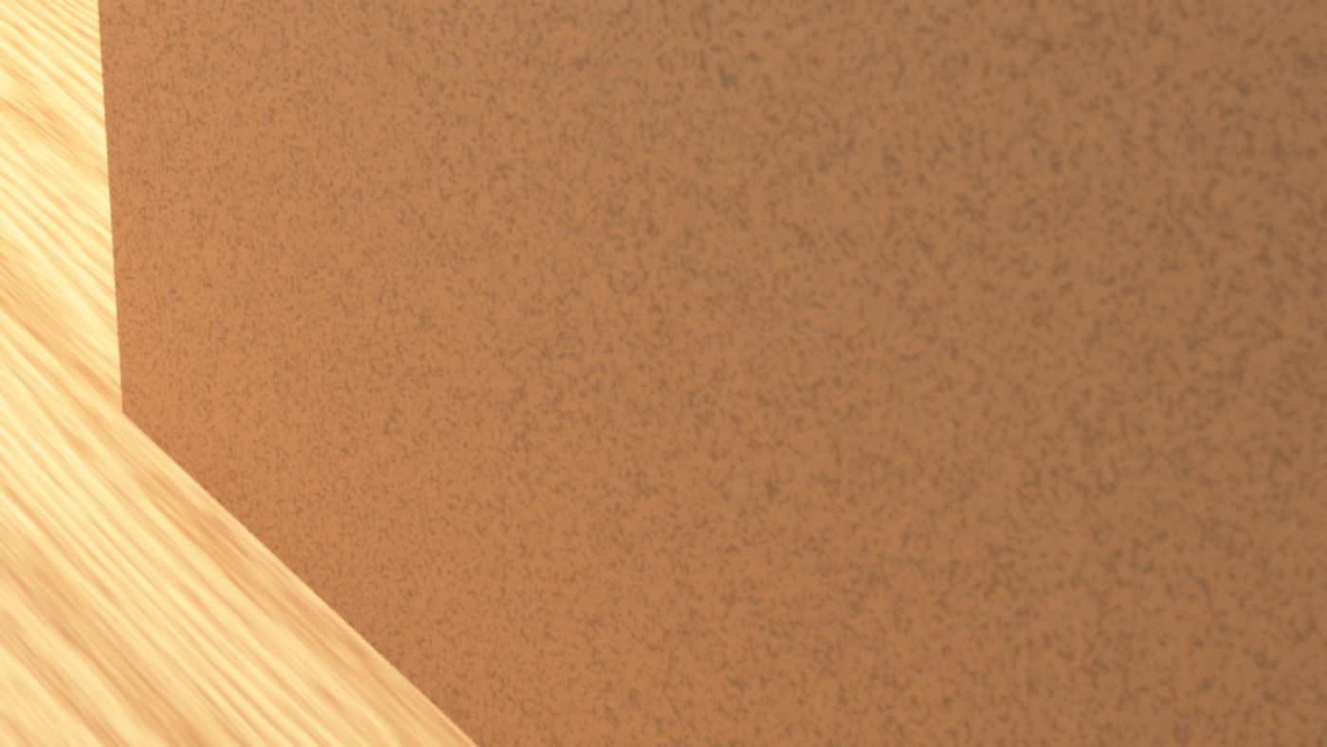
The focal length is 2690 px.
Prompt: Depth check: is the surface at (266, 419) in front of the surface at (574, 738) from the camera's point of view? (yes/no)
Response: No.

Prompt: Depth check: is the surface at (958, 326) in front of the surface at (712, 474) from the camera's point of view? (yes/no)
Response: Yes.

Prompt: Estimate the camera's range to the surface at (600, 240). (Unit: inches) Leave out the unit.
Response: 12.9

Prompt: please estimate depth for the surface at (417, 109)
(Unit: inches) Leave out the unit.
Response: 14.1

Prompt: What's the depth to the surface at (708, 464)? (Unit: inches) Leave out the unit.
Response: 12.6

